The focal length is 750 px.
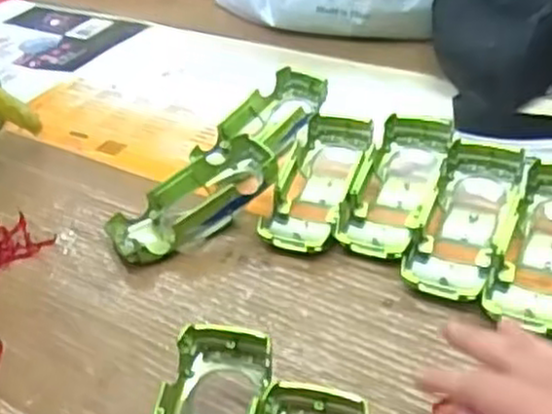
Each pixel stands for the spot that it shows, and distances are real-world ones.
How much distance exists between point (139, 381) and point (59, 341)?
6.2 cm

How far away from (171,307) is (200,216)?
71mm

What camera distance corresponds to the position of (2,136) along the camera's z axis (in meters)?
0.68

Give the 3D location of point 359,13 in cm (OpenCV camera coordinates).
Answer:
(8.4, -19.7, 77.8)

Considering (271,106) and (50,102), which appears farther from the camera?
(50,102)

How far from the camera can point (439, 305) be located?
1.570ft

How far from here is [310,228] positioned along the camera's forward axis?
545 mm

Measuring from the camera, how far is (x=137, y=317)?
0.48 m

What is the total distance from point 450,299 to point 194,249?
178mm

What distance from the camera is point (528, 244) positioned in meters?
0.52

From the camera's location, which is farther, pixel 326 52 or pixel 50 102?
pixel 326 52

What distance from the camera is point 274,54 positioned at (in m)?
0.81

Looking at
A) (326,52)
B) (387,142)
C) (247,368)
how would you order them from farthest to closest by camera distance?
(326,52) → (387,142) → (247,368)

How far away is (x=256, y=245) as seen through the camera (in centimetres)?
53.4

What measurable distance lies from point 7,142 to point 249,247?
28.2cm

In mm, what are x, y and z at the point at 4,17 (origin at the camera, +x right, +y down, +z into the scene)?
(-349, -245, 935)

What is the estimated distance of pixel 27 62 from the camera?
0.82 m

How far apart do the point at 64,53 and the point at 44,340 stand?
1.554ft

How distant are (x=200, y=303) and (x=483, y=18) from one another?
0.36 meters

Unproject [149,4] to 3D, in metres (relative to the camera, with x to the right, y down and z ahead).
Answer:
(-0.168, -0.269, 0.984)

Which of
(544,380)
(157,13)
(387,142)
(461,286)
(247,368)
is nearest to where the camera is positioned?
(544,380)

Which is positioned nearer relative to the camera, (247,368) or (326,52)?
(247,368)

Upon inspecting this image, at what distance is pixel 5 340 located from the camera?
46.3 centimetres
